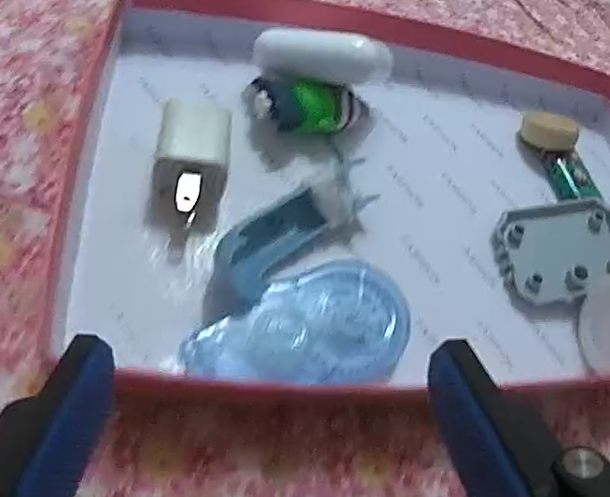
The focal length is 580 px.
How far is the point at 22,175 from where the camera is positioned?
7.56 inches

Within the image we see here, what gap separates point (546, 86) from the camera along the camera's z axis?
0.960ft

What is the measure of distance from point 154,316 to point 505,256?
0.464 feet

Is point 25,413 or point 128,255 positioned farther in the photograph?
point 128,255

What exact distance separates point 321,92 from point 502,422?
0.167 m

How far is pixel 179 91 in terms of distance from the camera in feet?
0.768

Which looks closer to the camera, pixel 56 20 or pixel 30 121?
pixel 30 121

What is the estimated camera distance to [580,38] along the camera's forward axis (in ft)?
1.453

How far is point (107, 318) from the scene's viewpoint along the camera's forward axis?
0.177 meters

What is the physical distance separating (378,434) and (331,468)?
20 millimetres

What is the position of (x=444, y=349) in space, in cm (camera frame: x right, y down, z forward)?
(2.8, 2.1, 11.3)

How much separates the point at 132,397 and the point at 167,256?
5.1 centimetres

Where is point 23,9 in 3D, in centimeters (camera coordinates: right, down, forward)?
(-14.5, -12.2, 25.2)

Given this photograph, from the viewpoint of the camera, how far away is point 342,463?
0.175 metres

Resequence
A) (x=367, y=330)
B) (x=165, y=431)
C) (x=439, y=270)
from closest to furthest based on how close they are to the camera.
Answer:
(x=165, y=431) → (x=367, y=330) → (x=439, y=270)

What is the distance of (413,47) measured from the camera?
0.883ft

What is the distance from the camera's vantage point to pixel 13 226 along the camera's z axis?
18.4 cm

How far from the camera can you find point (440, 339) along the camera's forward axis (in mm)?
206

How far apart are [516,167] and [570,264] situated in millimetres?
60

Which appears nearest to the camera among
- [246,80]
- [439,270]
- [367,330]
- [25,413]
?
[25,413]

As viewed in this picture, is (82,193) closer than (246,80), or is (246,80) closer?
(82,193)

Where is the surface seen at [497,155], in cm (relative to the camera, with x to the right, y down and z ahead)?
(9.5, -4.4, 26.8)

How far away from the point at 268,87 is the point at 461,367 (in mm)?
150
